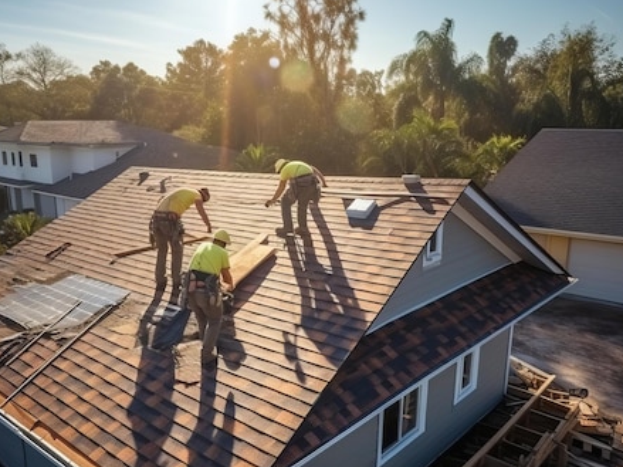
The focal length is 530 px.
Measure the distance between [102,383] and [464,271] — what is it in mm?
7590

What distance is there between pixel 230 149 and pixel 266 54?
827 cm

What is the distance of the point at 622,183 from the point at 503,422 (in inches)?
584

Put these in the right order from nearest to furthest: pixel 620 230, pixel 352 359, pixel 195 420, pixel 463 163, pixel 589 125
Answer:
1. pixel 195 420
2. pixel 352 359
3. pixel 620 230
4. pixel 463 163
5. pixel 589 125

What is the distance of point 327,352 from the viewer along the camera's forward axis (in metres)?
7.24

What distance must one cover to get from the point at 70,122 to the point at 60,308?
3481 cm

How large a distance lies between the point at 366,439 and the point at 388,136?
1059 inches

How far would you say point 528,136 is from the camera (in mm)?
43019

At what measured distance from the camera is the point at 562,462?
11157mm

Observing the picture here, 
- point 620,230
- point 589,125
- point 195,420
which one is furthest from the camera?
point 589,125

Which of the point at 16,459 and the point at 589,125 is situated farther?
the point at 589,125

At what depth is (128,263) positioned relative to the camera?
36.9ft

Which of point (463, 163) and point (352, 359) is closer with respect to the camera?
point (352, 359)

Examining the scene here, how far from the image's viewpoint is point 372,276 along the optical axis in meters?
8.58

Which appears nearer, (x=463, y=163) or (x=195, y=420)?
(x=195, y=420)

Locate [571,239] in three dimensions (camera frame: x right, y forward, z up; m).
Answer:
(10.56, 22.72, -0.27)

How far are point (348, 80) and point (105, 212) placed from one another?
120 ft

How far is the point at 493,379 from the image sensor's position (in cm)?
1270

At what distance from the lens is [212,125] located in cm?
4712

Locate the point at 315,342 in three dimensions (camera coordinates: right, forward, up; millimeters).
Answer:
(54, 7493, -1550)

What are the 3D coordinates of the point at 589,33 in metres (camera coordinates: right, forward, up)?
(23.17, 47.77, 16.67)

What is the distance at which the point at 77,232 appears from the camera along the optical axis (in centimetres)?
1361

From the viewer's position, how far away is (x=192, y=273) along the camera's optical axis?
7.46m
